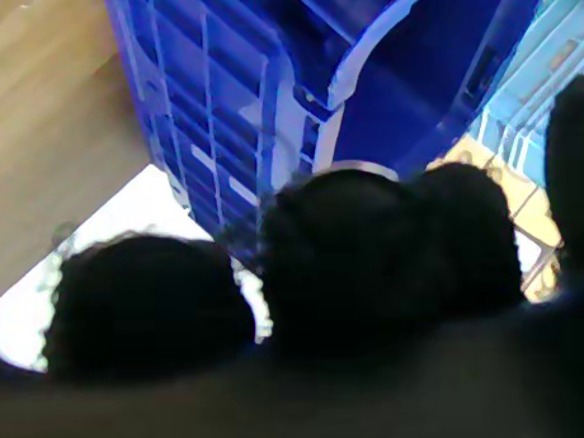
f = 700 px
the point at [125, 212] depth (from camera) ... 0.561 m
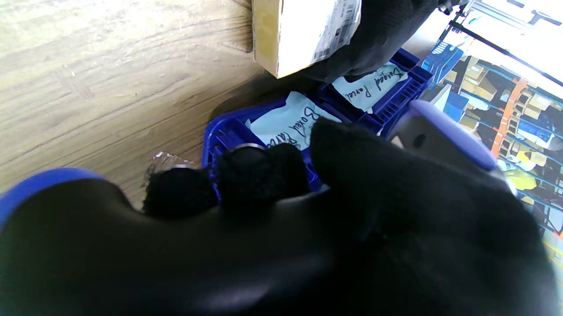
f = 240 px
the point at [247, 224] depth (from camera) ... 0.071 m
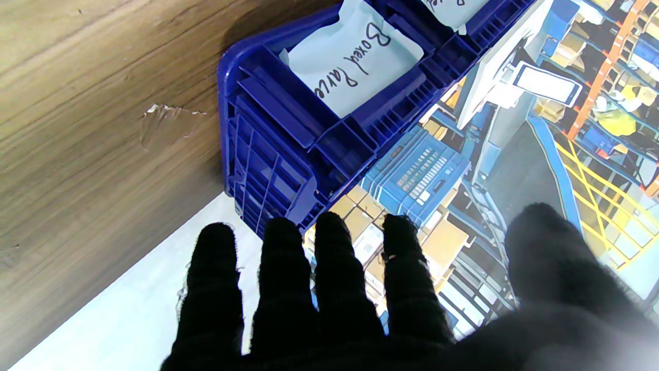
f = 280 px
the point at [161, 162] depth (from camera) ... 0.278 m
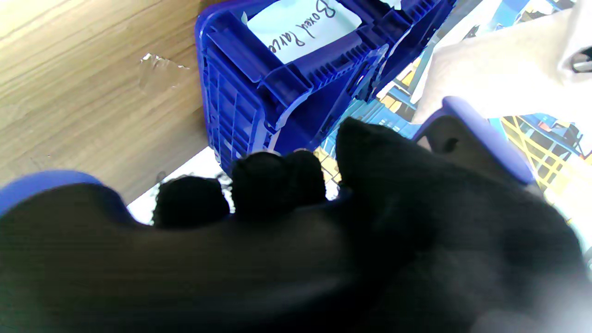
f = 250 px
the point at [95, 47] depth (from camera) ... 0.218 m
